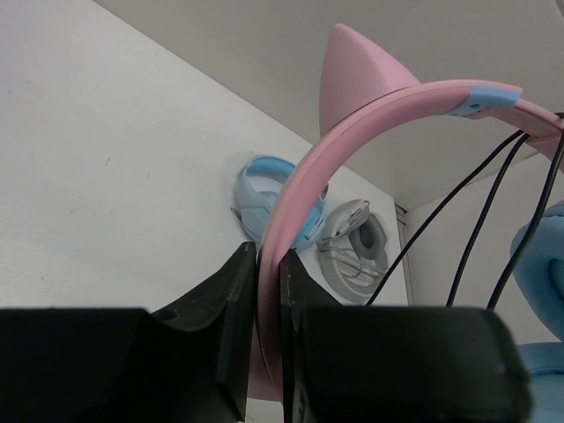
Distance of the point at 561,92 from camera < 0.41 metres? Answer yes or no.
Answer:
no
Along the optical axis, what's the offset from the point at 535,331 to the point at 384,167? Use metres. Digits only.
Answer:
0.25
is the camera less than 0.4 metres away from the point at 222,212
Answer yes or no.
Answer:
no
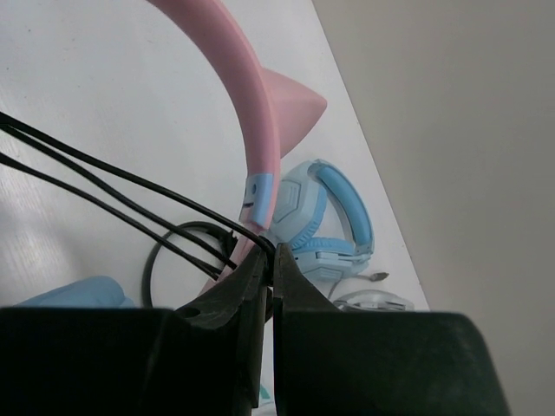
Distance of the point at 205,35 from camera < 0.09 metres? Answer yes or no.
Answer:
no
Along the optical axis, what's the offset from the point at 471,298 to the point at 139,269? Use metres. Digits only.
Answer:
-0.31
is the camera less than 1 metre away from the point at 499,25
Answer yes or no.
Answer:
yes
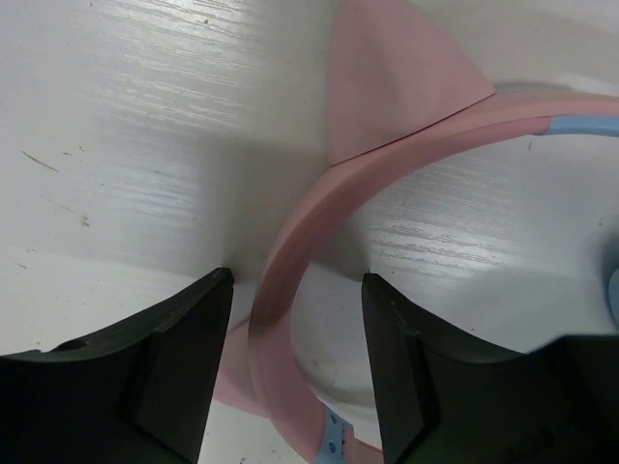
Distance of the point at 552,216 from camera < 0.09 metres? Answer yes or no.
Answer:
no
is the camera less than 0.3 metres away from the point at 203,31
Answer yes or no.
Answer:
yes
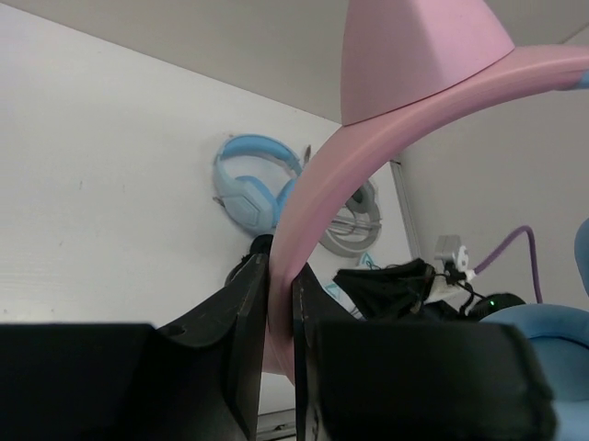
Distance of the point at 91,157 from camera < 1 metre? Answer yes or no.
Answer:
yes
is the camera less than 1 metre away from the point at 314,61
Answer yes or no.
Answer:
yes
